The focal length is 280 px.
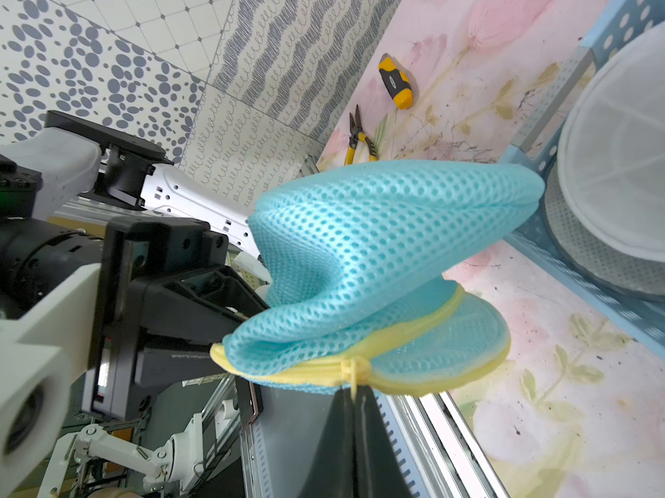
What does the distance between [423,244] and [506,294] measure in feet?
0.883

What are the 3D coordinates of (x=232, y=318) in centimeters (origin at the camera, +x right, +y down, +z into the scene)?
(-5.2, 3.4, 15.4)

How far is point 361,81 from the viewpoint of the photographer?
1.916 feet

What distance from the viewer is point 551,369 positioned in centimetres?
25.4

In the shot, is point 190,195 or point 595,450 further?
point 190,195

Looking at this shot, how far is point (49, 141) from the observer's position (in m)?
0.318

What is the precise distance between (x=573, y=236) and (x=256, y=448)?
72.5 centimetres

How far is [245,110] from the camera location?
605mm

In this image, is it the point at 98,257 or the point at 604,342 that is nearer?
the point at 98,257

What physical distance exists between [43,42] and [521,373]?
0.780m

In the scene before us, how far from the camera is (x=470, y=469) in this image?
0.299m

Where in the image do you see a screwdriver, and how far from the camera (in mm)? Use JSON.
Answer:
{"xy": [395, 82], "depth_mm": 467}

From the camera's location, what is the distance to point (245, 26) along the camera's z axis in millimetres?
514

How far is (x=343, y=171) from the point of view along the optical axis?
0.106 m

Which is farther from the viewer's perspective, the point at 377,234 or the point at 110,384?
the point at 110,384

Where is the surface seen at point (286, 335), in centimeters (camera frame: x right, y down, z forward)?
(-1.7, 3.0, 10.6)

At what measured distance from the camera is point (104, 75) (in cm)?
49.9
